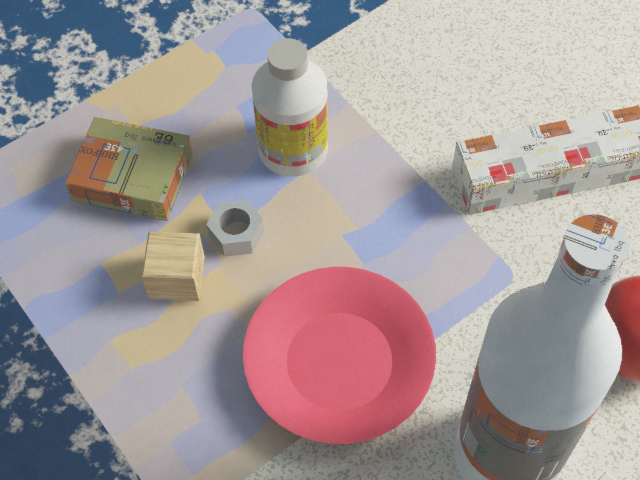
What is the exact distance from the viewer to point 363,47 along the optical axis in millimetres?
944

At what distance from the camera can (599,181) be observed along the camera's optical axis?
85.5 cm

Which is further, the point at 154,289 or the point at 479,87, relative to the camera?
the point at 479,87

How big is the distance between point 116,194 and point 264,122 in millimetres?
131

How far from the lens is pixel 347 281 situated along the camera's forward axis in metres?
0.806

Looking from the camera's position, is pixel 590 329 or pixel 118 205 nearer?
pixel 590 329

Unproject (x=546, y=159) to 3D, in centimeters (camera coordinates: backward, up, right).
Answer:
(-83.3, 6.4, 17.9)

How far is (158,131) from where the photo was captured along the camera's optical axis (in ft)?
2.842

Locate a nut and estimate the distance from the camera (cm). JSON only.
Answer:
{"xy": [231, 215], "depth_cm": 84.4}

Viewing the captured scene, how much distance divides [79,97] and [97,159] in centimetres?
117.9

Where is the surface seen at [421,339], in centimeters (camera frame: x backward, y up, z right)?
(-78.0, -7.4, 7.5)

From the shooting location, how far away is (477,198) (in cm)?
83.3

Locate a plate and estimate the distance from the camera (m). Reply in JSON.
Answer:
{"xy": [339, 355], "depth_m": 0.789}

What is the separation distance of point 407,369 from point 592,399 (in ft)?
0.712

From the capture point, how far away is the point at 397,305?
796 mm

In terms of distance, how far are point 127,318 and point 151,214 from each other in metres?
0.091

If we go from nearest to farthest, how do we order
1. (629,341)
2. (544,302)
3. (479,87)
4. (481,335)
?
(544,302), (629,341), (481,335), (479,87)

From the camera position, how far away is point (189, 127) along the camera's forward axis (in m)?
0.902

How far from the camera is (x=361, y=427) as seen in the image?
748 mm
